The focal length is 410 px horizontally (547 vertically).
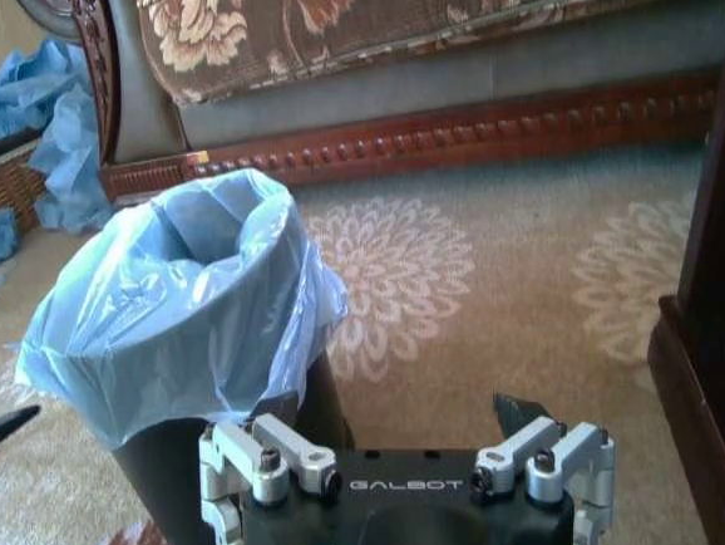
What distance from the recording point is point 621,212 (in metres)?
0.710

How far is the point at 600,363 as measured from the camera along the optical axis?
20.42 inches

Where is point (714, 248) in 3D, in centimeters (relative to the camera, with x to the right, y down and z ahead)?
(35.5, -1.9, 40.0)

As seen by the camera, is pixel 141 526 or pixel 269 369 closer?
pixel 269 369

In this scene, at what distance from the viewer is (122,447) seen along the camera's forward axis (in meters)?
0.338

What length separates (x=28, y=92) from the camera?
1286mm

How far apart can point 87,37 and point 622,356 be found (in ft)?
3.521

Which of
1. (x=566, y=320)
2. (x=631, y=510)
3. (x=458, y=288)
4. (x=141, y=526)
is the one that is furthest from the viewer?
(x=458, y=288)

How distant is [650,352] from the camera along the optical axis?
496 mm

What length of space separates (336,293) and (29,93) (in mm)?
1439

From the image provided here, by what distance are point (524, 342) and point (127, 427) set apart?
0.484 meters

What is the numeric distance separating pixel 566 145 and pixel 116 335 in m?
0.733

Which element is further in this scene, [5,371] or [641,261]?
[5,371]

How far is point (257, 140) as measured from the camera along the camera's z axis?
0.888 meters

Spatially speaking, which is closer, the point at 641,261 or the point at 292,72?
the point at 641,261

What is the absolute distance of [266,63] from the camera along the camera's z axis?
0.721 m

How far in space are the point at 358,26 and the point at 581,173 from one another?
0.505 metres

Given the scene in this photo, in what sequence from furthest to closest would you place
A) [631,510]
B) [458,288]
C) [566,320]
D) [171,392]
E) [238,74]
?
1. [238,74]
2. [458,288]
3. [566,320]
4. [631,510]
5. [171,392]

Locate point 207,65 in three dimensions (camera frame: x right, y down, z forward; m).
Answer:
(-0.282, -0.283, 0.746)

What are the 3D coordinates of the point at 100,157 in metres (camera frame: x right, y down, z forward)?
(-0.632, -0.208, 0.991)

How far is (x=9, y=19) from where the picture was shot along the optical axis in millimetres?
1821

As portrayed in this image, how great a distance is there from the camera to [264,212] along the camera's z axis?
38.3 cm

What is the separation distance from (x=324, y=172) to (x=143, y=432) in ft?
2.013
